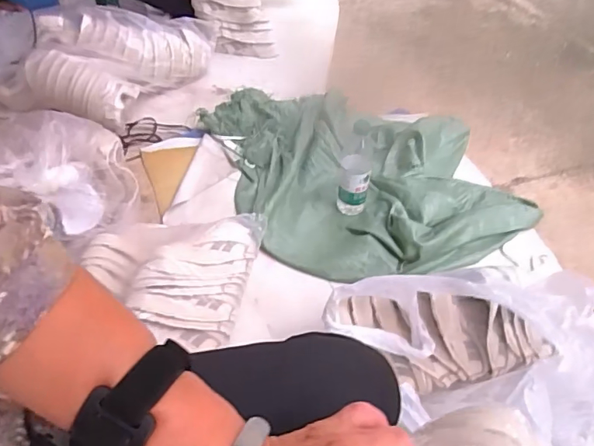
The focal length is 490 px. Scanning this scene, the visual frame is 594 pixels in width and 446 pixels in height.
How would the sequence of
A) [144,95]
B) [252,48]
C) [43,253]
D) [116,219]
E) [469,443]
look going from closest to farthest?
[43,253], [469,443], [116,219], [144,95], [252,48]

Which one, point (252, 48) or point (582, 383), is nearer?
point (582, 383)

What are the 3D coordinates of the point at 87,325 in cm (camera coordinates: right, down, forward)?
(-10.7, 5.2, 24.9)

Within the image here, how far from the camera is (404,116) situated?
4.373ft

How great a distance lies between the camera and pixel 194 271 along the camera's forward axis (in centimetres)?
77.5

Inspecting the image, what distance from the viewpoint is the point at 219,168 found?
3.818ft

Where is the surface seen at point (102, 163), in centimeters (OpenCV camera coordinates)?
(-36.6, -11.2, 91.8)

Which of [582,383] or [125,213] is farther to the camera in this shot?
[125,213]

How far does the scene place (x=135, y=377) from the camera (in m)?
0.247

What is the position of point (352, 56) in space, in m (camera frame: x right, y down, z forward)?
(0.182, -0.551, 1.616)

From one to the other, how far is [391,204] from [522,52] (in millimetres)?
1069

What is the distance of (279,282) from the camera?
36.89 inches

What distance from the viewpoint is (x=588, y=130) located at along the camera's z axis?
1.395m

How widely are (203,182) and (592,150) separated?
1046 mm

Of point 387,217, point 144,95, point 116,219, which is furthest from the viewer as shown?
point 144,95

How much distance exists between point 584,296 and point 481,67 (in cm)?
126.9

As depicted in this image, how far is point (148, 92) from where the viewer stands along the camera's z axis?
4.271 feet

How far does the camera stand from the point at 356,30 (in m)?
1.741

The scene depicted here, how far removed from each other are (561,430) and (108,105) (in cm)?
108.3

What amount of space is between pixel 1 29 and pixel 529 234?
141.5 cm

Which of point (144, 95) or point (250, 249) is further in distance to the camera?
point (144, 95)

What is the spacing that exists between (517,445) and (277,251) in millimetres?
689

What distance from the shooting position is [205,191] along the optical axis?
1.116 m
